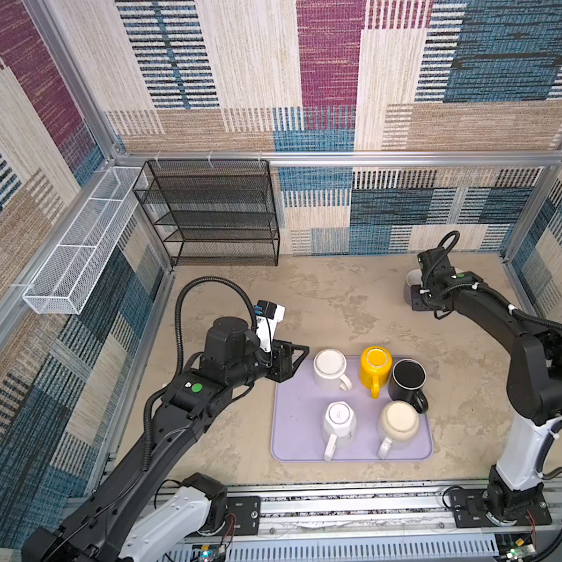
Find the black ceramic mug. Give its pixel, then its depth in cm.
(408, 375), 84.8 cm
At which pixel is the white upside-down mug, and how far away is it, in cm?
(329, 366), 88.6 cm
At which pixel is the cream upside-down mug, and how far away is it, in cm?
(399, 420), 78.8 cm
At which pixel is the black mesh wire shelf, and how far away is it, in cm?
(205, 212), 112.6 cm
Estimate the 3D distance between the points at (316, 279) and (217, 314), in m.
0.332
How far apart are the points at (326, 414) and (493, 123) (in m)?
0.838
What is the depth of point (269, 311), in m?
0.659
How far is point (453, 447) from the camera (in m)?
0.837
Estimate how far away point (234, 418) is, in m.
0.887
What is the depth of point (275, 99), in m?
0.856
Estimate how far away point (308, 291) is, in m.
1.145
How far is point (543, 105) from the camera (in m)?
0.885
